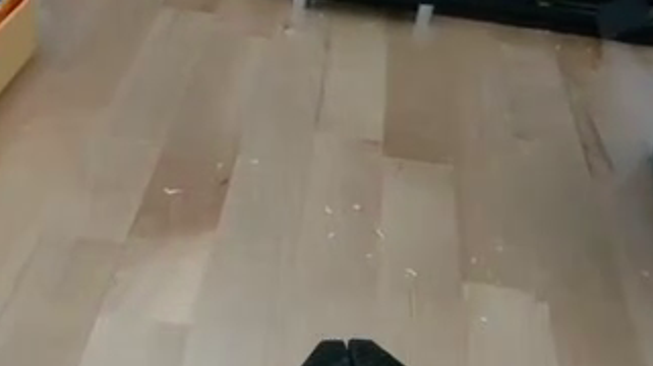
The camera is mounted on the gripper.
lens-to-surface at column 3, row 151 distance - 15.6in.
lens-to-surface at column 295, row 188 distance - 16.1in.
lens-to-surface at column 112, row 112 distance - 17.3in.
lens-to-surface at column 204, row 334 distance - 12.5in.
